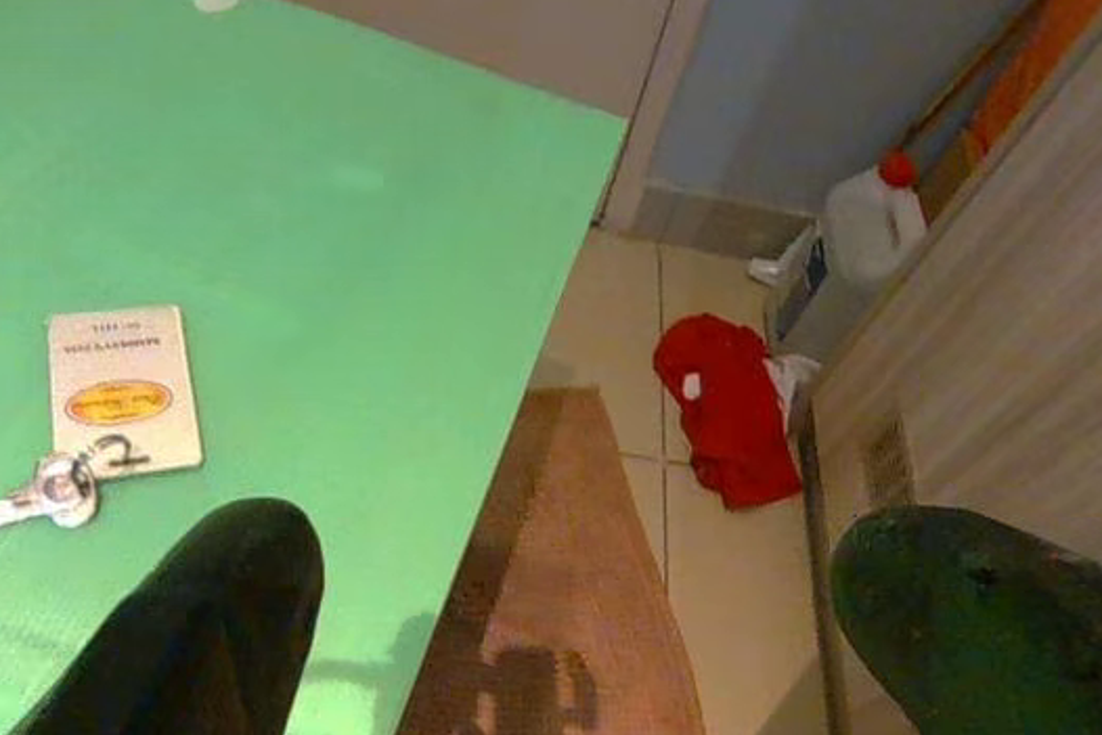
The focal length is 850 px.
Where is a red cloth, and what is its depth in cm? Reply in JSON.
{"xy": [734, 421], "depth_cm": 96.9}
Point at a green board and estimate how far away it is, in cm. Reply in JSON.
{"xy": [357, 210], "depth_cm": 40.3}
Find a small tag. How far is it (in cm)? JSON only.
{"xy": [118, 363], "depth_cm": 33.1}
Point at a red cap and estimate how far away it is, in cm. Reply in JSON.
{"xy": [895, 168], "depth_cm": 89.9}
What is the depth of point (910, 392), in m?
0.770
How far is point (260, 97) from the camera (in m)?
0.435
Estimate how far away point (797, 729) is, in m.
0.860
